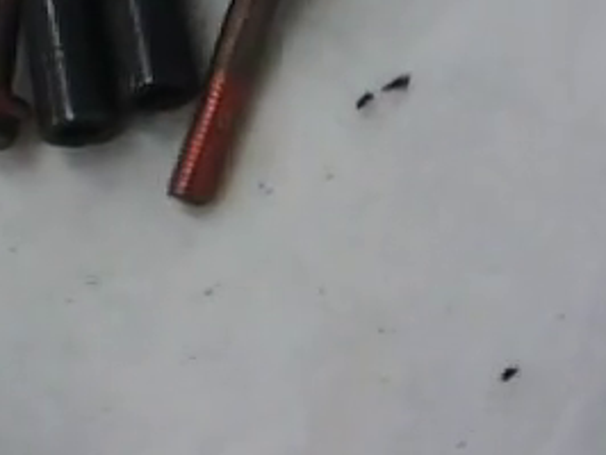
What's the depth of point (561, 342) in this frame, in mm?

201 mm

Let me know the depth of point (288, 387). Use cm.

21.3 cm

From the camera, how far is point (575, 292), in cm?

20.2 cm

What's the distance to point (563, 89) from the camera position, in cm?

20.7 cm

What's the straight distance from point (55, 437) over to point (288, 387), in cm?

5.0 cm

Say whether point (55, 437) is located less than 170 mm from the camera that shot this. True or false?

false

